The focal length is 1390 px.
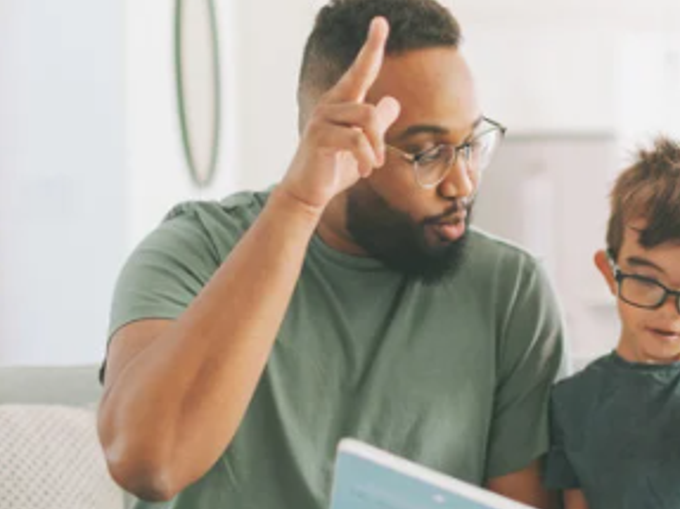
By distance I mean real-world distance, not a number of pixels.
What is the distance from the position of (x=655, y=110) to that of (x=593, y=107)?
1.74 feet

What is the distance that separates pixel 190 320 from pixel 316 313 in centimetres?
27

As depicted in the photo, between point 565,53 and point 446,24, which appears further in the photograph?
point 565,53

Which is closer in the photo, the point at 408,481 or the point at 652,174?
the point at 408,481

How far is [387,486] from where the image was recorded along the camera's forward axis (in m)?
1.12

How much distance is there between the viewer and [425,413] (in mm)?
1458

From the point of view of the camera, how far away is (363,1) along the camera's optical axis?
5.03 feet

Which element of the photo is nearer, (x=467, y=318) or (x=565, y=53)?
(x=467, y=318)

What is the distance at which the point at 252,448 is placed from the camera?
4.82 ft

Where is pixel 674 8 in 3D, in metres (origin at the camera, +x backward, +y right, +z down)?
(-8.72, 2.12, -1.57)

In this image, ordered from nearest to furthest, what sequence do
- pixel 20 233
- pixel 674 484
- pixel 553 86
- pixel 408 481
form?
pixel 408 481
pixel 674 484
pixel 20 233
pixel 553 86

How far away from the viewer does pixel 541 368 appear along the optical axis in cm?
151

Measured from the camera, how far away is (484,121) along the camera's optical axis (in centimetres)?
149

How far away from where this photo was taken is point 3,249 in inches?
160

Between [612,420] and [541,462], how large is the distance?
103mm

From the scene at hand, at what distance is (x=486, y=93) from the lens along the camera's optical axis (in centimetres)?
885

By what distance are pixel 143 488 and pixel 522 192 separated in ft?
24.1

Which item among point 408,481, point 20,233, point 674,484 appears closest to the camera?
point 408,481

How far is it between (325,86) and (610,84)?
24.4 feet

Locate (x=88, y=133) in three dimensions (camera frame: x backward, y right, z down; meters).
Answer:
(-4.03, -0.69, -0.34)

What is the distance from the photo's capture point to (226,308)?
49.8 inches

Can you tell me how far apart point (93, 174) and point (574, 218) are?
480 centimetres

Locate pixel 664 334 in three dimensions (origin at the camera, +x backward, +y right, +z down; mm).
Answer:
(-1451, 344, 85)
